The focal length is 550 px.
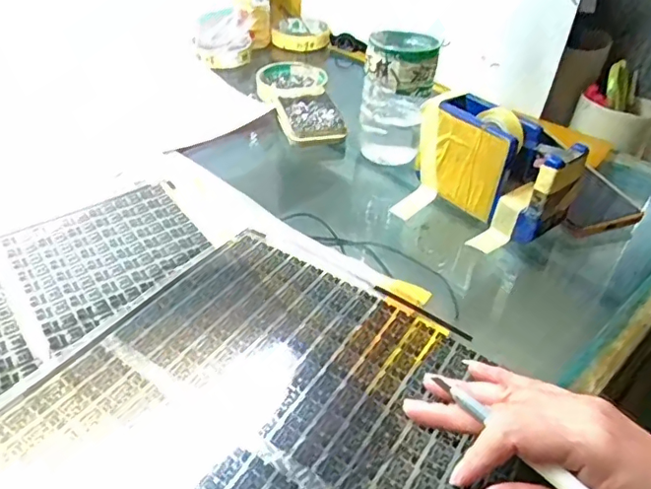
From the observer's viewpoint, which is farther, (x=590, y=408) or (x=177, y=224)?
(x=177, y=224)

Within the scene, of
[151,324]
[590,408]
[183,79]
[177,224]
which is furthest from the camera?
[183,79]

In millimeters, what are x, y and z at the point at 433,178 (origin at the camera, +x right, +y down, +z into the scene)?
(99, -60, 505)

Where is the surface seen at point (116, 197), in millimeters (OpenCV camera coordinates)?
(-179, -40, 467)

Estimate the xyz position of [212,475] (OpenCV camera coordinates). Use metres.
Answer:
(-0.058, 0.118, 0.280)

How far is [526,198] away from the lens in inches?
17.52

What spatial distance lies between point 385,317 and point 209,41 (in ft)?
1.747

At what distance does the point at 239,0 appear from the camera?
75.8 centimetres

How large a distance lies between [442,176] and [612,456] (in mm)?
287

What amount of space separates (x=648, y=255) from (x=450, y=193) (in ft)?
0.836

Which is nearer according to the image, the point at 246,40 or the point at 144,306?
the point at 144,306

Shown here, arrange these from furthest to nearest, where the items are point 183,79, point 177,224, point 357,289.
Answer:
point 183,79, point 177,224, point 357,289

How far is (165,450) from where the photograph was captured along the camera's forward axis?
28.8 cm

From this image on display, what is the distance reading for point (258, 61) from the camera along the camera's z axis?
0.827m

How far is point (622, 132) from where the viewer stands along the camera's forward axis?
0.617 m

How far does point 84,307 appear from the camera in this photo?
1.208 feet

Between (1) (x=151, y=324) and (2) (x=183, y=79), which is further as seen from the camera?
(2) (x=183, y=79)

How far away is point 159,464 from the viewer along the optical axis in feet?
0.923

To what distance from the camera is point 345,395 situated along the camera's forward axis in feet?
1.066

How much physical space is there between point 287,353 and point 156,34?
563 mm

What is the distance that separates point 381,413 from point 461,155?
0.245 meters

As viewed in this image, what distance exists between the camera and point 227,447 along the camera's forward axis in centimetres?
29.3

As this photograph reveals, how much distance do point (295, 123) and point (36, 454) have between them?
0.418 meters
